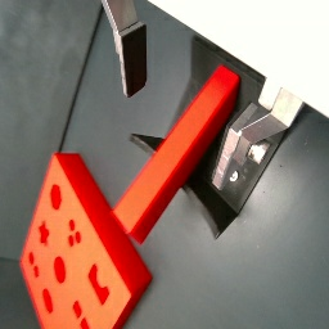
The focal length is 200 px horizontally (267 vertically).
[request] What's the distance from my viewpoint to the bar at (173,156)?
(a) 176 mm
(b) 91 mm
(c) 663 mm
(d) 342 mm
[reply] a
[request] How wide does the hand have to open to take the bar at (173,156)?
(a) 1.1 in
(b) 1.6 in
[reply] b
